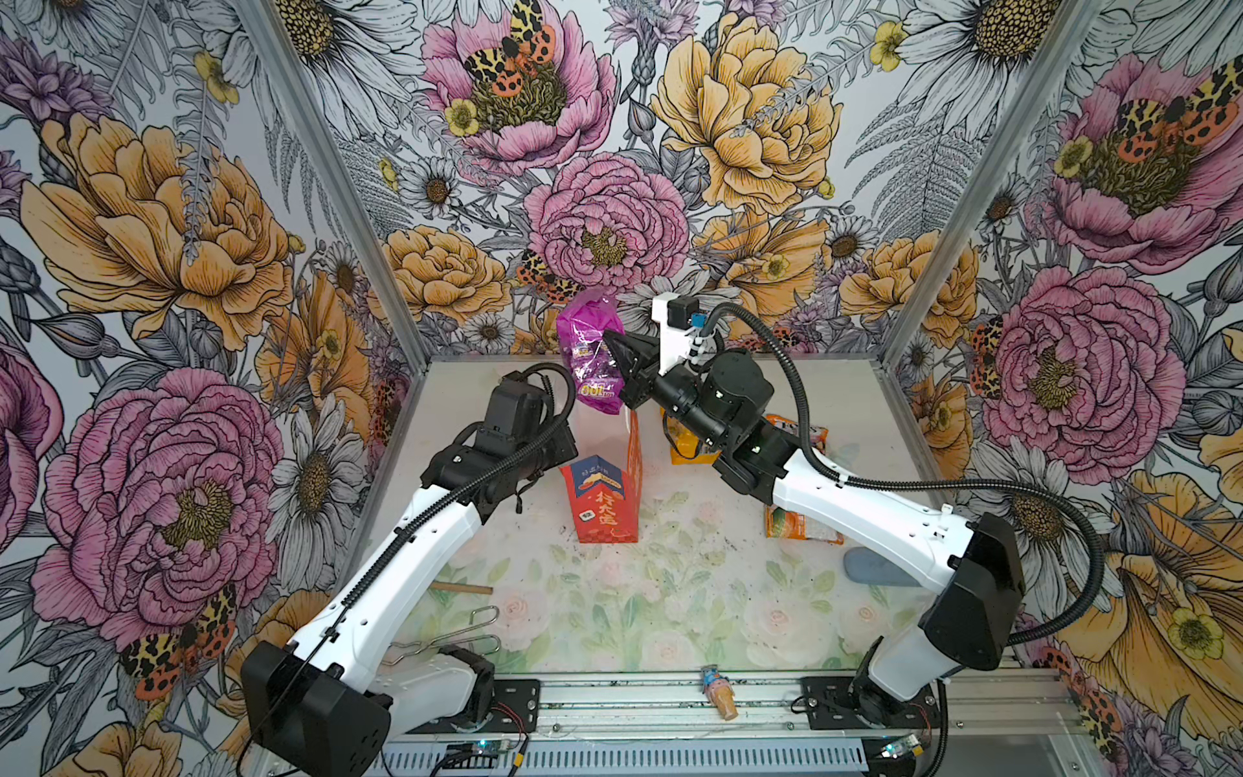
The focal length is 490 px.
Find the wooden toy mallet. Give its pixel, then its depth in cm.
(437, 586), 86.3 cm
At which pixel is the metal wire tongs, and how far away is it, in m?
(436, 641), 0.814 m
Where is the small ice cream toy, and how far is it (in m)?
(720, 691), 0.744 m
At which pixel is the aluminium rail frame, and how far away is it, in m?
(744, 724), 0.748 m
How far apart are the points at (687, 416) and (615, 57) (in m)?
0.611
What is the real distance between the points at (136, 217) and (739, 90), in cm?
84.7
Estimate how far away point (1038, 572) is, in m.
0.827
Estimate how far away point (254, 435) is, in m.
0.731
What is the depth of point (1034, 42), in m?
0.768
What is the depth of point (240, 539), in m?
0.703
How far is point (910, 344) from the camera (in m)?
1.201
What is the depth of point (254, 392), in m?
0.733
